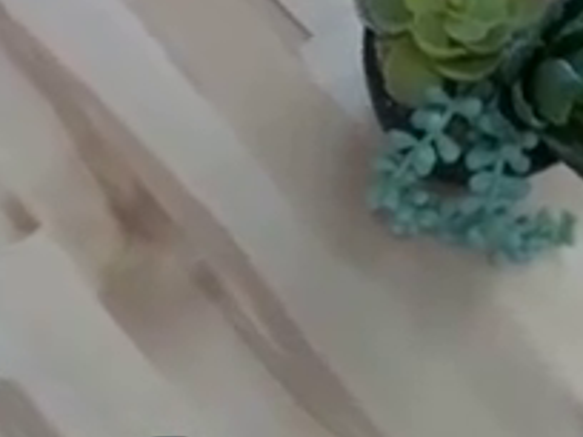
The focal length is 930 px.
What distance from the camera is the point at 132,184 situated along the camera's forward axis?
39.7cm

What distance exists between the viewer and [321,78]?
1.374 feet

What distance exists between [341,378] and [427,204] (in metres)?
0.078

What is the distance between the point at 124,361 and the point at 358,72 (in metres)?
0.162

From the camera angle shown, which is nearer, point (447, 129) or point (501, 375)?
point (447, 129)

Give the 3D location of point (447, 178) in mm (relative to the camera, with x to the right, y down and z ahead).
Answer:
(61, -15, 364)

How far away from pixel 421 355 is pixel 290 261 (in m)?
0.067

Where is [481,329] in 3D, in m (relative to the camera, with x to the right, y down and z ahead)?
(0.079, 0.047, 0.382)

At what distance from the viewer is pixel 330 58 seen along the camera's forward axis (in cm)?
42.2

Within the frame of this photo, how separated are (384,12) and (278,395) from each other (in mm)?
152

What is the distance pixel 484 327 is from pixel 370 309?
48 millimetres

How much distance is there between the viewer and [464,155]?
1.147 feet

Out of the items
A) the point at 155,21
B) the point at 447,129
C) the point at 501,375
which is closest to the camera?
the point at 447,129

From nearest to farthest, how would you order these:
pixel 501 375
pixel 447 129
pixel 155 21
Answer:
pixel 447 129, pixel 501 375, pixel 155 21

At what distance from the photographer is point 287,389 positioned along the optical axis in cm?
36.9

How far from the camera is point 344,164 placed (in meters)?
0.405

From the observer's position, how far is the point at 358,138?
0.410m

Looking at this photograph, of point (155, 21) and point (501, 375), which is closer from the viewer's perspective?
point (501, 375)

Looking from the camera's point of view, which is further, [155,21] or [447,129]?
[155,21]

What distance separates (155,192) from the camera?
0.396 m

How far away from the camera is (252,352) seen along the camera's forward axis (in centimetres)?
37.4

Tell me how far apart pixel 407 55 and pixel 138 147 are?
12.3cm

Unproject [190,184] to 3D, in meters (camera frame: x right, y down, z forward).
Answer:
(-0.042, -0.014, 0.398)
